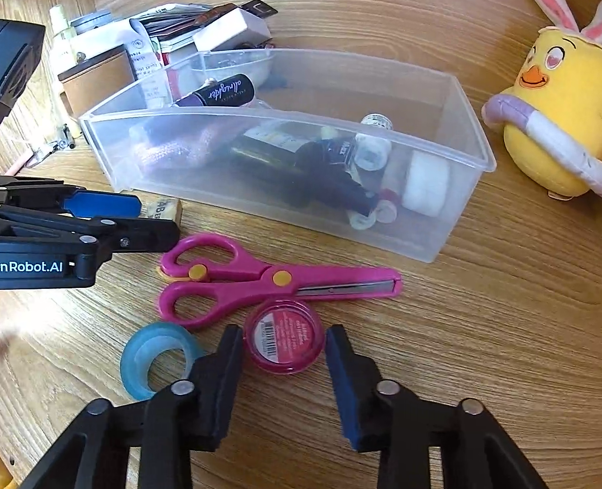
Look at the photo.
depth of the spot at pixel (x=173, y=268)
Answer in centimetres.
14.7
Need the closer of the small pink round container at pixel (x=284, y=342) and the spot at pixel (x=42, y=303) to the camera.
small pink round container at pixel (x=284, y=342)
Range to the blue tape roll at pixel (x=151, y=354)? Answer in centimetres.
10.8
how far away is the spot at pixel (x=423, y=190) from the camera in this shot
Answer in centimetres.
12.1
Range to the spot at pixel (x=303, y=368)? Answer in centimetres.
11.3
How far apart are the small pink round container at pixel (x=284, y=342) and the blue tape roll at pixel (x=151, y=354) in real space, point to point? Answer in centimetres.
6.0
